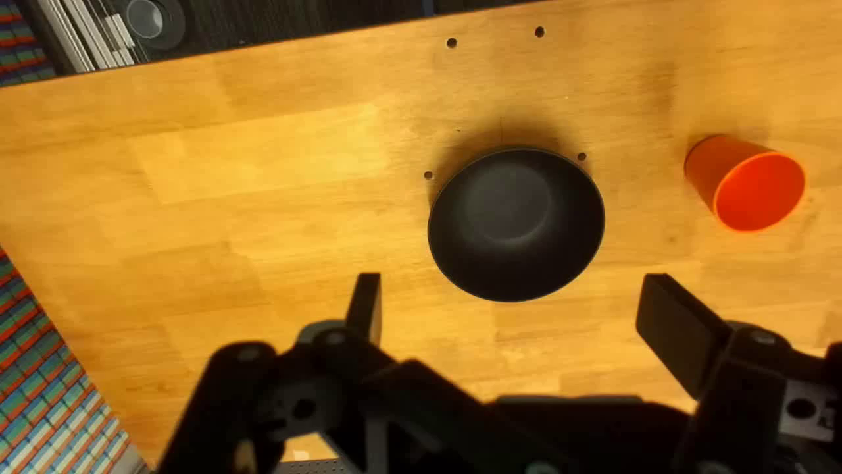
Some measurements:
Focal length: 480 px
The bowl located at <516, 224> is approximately 17.2 centimetres in width.
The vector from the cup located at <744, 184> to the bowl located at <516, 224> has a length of 22.8 centimetres.
